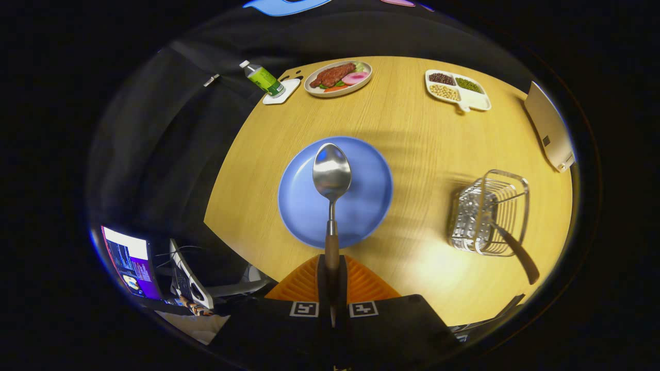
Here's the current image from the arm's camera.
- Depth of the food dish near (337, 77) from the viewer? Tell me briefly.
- In camera coordinates, the food dish near (337, 77) has a depth of 0.363 m.
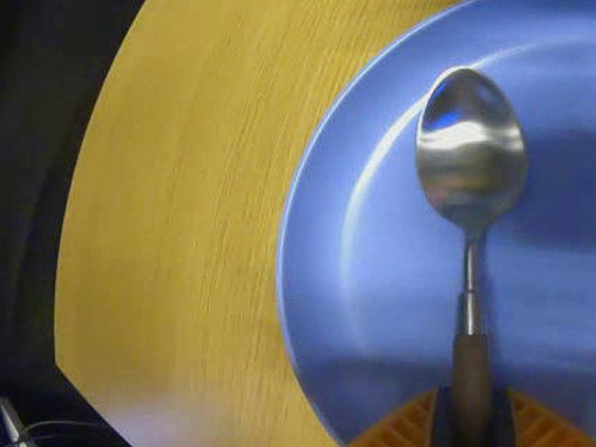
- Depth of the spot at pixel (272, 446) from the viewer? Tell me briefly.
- In camera coordinates, the spot at pixel (272, 446) has a depth of 0.198 m.
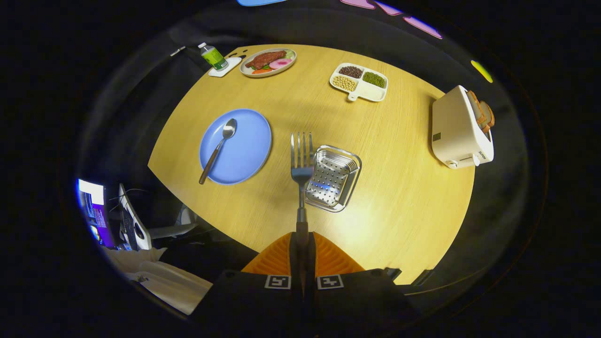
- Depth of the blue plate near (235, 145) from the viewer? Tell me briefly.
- In camera coordinates, the blue plate near (235, 145) has a depth of 0.348 m.
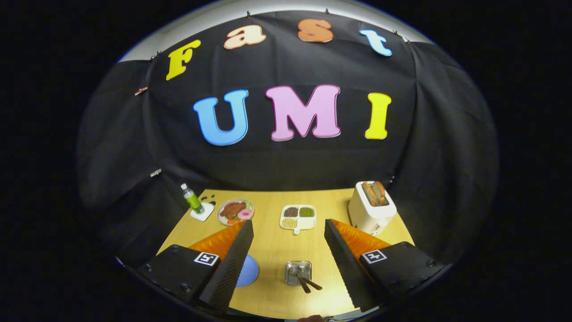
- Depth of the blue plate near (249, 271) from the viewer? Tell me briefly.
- In camera coordinates, the blue plate near (249, 271) has a depth of 0.365 m.
